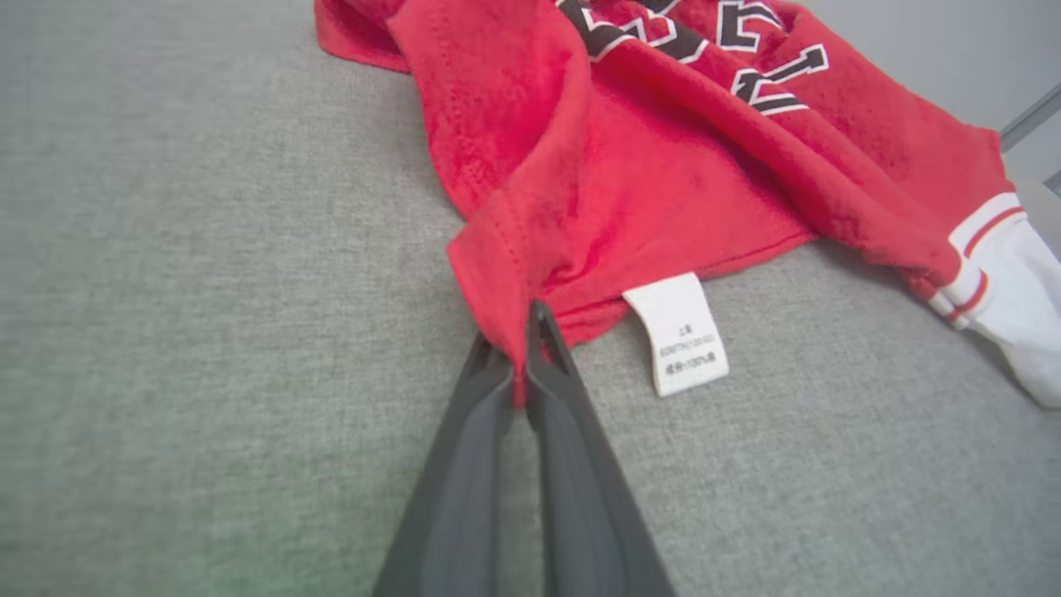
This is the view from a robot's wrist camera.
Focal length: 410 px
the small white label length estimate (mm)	32
